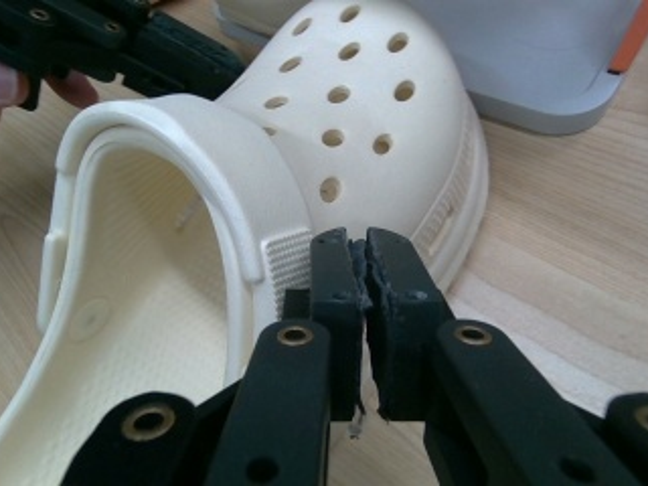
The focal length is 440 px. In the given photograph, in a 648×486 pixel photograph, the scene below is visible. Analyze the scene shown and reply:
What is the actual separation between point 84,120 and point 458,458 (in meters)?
0.109

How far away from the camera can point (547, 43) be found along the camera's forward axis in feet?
0.678

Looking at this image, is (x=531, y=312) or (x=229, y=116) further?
(x=531, y=312)

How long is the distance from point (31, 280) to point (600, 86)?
11.34 inches

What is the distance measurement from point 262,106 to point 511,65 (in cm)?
13.0

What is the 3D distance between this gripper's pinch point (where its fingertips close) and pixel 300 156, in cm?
3.3

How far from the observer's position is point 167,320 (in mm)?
171

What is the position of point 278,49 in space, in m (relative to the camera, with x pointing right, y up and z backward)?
(-0.017, 0.072, -0.163)

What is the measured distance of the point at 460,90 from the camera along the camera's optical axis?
0.499ft

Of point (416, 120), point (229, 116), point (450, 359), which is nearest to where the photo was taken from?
point (450, 359)

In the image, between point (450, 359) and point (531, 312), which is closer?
point (450, 359)

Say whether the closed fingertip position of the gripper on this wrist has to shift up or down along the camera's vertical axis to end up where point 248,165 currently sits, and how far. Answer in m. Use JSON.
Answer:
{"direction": "up", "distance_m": 0.025}

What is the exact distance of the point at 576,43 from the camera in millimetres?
202

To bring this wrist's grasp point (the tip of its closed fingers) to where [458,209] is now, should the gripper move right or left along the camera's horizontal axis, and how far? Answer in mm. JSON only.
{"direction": "right", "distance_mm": 41}

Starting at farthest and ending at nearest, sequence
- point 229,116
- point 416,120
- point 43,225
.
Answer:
point 43,225
point 416,120
point 229,116

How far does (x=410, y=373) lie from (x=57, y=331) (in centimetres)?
12.7

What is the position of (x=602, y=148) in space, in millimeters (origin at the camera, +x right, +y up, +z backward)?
(118, 40, -187)

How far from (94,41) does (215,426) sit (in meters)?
0.143

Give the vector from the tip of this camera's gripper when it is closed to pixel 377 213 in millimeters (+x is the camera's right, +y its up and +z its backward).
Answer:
(7, 15, -9)

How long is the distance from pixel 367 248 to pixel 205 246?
89 millimetres

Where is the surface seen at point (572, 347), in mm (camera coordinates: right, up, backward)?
(87, -37, -154)

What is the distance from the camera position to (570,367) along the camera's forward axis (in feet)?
0.497

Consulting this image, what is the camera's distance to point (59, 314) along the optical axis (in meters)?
0.146

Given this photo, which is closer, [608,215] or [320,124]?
[320,124]

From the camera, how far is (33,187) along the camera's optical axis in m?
0.263

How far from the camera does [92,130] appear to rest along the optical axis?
4.38 inches

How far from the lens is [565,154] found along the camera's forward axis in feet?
0.622
